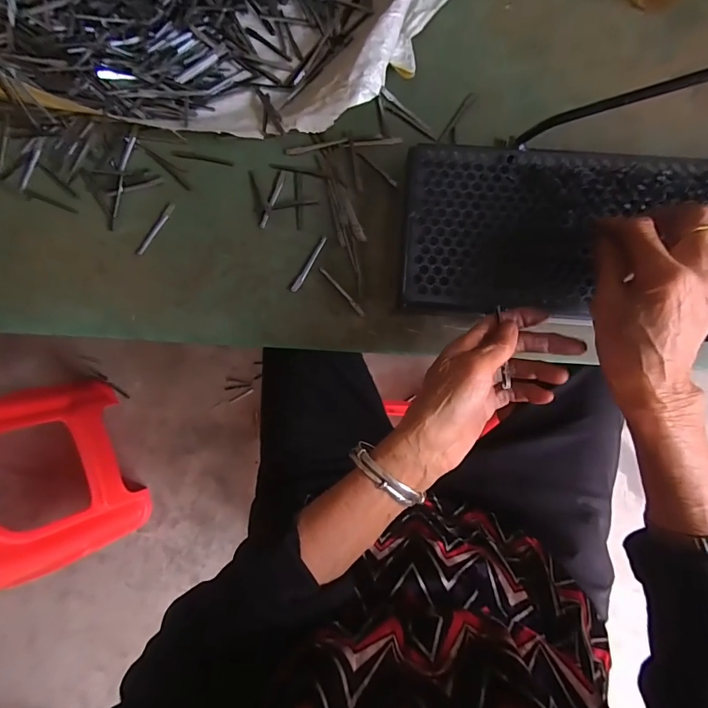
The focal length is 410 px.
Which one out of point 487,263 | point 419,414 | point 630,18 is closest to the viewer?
point 419,414

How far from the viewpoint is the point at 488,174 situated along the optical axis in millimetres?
366

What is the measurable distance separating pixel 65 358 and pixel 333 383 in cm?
81.7

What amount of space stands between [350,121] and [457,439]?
0.352 m

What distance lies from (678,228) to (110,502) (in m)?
1.098

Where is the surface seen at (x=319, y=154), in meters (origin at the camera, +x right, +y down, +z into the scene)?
(-0.038, -0.218, 0.443)

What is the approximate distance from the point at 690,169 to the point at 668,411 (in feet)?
0.726

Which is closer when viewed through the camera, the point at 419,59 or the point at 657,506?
the point at 657,506

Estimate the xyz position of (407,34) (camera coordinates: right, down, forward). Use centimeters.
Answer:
(5.7, -33.8, 42.9)

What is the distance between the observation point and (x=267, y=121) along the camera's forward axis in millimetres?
427

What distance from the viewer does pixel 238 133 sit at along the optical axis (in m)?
0.424

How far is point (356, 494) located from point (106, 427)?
93.2 cm

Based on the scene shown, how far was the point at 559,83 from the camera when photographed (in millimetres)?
443

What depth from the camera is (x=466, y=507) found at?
424mm

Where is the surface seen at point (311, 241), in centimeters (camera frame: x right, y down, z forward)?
(-4.6, -12.1, 43.6)

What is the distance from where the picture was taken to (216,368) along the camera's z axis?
1025mm

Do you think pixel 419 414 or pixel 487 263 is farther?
pixel 487 263

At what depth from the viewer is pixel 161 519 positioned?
3.433ft

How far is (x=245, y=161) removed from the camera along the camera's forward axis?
0.450 m

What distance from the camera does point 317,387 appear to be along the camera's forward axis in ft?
1.767

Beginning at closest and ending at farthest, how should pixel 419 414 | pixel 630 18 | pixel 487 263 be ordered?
pixel 419 414, pixel 487 263, pixel 630 18

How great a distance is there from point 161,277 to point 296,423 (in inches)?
9.36
